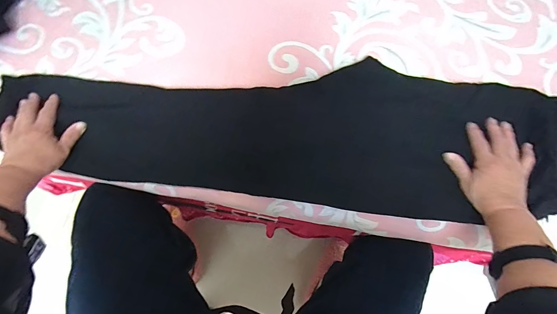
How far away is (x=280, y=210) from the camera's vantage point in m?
0.489

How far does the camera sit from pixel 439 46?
53.7 cm

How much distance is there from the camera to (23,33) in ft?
1.854

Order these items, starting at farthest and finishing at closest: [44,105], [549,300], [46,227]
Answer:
[46,227]
[44,105]
[549,300]

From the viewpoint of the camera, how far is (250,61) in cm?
53.4

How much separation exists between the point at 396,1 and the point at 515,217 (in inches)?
16.23

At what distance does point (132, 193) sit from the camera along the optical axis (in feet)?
1.882

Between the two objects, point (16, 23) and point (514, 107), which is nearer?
point (514, 107)

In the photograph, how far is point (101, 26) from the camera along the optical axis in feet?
1.862

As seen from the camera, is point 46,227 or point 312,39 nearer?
point 312,39

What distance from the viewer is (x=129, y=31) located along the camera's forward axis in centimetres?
56.2

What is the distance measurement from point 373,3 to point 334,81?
0.186 metres

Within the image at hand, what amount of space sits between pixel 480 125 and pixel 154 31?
1.941ft

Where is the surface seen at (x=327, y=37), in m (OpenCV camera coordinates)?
(0.089, -0.214, 0.547)

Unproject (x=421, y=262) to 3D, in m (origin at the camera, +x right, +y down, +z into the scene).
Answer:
(0.249, 0.184, 0.515)

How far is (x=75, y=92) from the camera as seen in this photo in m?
0.527

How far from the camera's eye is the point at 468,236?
470mm

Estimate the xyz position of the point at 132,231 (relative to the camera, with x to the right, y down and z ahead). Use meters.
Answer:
(-0.260, 0.133, 0.544)

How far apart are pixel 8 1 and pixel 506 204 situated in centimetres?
89.2

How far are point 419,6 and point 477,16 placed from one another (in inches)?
4.32

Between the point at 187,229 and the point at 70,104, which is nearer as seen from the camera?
the point at 70,104

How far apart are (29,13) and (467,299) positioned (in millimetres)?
940

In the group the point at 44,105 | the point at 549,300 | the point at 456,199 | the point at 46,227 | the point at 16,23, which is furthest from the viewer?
the point at 46,227
